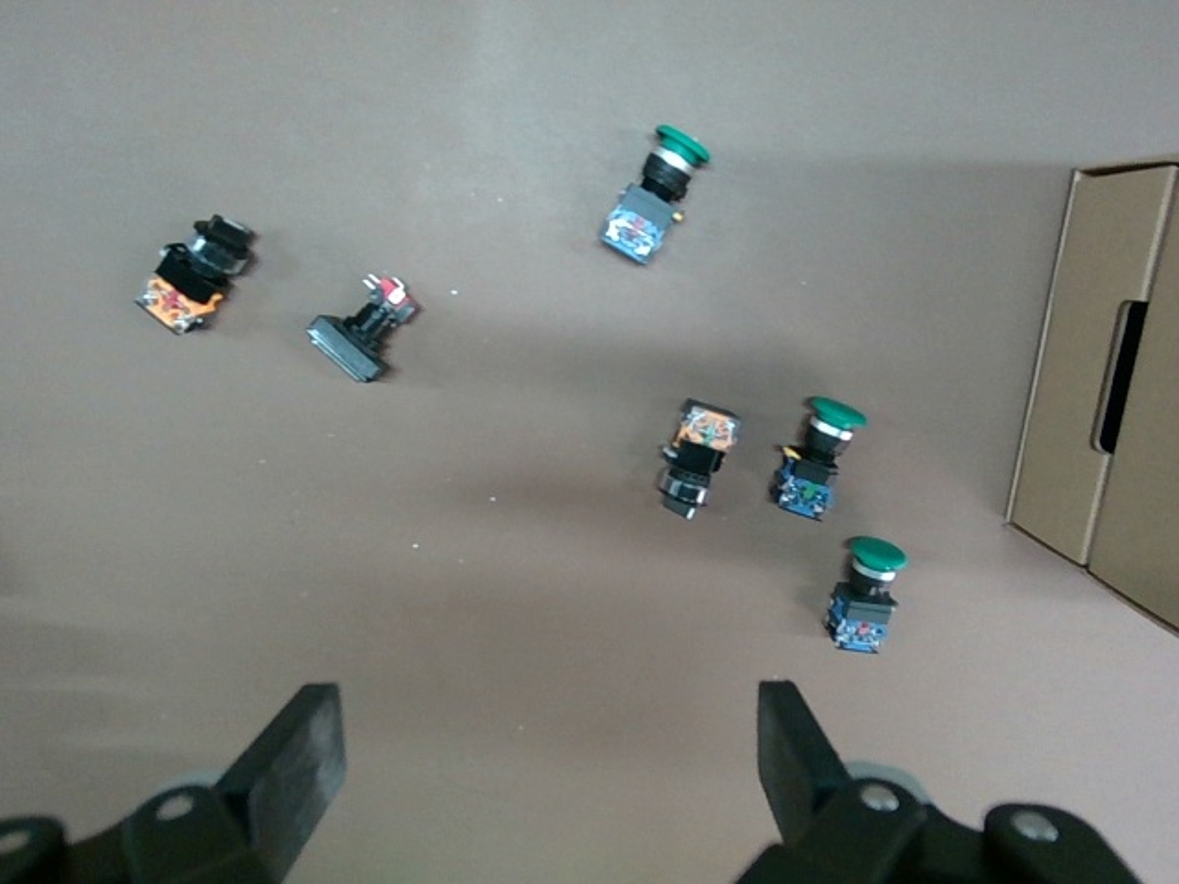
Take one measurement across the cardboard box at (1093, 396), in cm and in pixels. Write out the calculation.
True size ≈ 24.9 cm
Endpoints: (1093, 170), (1093, 573)
Apparent size = 573 − 170 = 403 px
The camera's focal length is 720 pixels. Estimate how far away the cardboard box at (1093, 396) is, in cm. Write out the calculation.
Depth = focal length × true size / apparent size = 720 × 24.9 / 403 = 44.5 cm
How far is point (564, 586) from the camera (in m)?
0.53
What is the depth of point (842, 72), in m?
0.44
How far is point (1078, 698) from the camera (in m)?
0.56
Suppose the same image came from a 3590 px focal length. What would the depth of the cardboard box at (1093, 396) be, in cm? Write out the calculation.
Depth = focal length × true size / apparent size = 3590 × 24.9 / 403 = 221.8 cm
